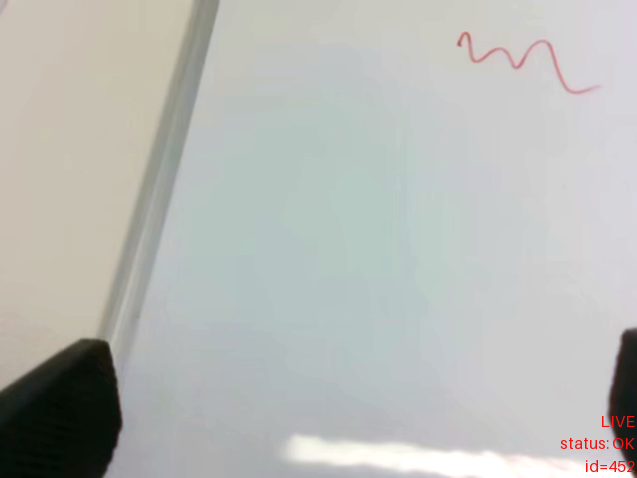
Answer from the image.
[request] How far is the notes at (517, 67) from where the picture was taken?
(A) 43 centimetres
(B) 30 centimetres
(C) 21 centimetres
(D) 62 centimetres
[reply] A
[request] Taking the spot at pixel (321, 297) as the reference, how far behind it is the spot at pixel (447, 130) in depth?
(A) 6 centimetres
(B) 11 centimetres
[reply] A
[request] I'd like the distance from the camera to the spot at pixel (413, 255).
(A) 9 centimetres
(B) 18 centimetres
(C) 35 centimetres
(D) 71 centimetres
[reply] C
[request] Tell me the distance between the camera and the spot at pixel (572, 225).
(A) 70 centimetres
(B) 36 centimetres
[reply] B
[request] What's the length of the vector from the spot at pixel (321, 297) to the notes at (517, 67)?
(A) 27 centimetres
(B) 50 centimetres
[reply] A
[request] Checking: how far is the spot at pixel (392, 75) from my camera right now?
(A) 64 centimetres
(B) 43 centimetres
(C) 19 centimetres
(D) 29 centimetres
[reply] B
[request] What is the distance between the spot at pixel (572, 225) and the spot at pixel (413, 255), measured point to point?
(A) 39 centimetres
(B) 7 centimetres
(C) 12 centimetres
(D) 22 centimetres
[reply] C
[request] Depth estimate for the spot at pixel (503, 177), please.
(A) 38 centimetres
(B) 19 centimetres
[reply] A
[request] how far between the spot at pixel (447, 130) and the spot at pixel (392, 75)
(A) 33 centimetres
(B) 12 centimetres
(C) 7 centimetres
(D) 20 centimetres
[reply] C
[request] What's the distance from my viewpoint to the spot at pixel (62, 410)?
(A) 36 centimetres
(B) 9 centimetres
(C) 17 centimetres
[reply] B
